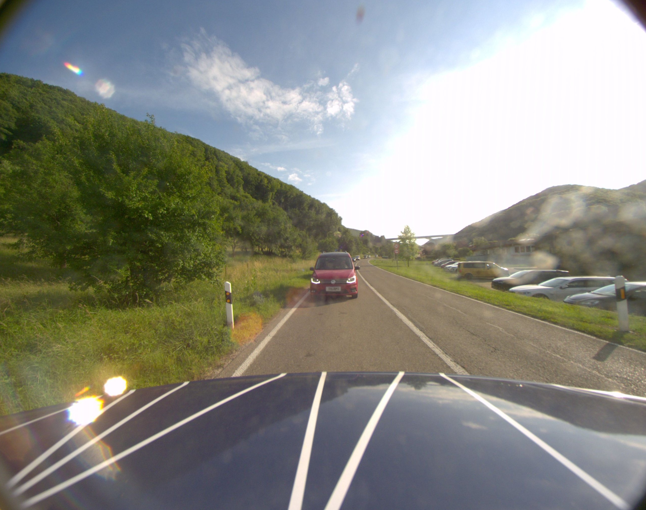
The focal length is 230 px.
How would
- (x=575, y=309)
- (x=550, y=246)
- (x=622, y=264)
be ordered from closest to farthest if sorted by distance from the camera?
(x=575, y=309), (x=622, y=264), (x=550, y=246)

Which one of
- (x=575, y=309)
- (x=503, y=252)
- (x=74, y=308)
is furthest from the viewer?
(x=503, y=252)

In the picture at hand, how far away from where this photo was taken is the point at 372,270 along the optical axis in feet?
85.3

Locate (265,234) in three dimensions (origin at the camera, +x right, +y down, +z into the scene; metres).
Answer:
(-8.77, -3.02, 34.70)

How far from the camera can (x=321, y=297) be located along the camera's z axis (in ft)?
25.5

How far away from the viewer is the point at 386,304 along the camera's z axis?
7.90 meters

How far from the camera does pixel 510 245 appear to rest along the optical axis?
51828mm

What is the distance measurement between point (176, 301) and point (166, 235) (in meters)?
2.81

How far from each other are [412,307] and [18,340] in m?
9.35

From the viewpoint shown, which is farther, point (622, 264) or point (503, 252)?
point (503, 252)

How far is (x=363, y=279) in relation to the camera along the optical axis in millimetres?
16965

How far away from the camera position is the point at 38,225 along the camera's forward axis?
41.7 feet

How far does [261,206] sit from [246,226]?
8.50 meters

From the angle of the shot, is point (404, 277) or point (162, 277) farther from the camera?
point (404, 277)

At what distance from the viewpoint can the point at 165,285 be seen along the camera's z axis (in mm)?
8241

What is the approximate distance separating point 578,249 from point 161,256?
125 ft

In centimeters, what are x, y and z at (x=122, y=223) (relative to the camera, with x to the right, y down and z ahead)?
(-621, -97, 715)

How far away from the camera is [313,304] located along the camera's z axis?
8.25 metres

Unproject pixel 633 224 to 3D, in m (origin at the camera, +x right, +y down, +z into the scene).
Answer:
(27.85, -2.71, 20.46)

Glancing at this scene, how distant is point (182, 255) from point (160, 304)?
2.44 m

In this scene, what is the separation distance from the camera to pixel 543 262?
30.8m

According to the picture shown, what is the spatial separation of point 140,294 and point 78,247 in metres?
2.01

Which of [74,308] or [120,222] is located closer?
[74,308]
